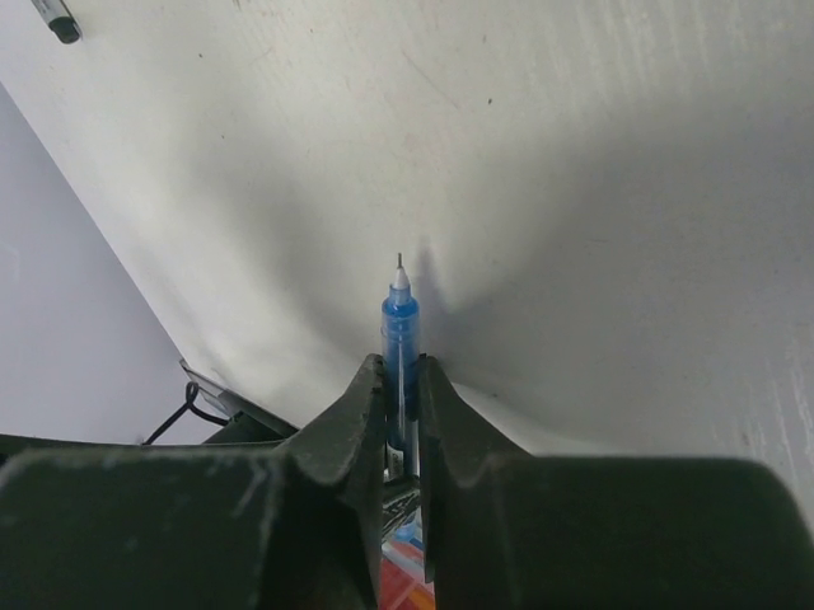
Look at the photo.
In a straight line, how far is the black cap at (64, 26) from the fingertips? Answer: ~226 mm
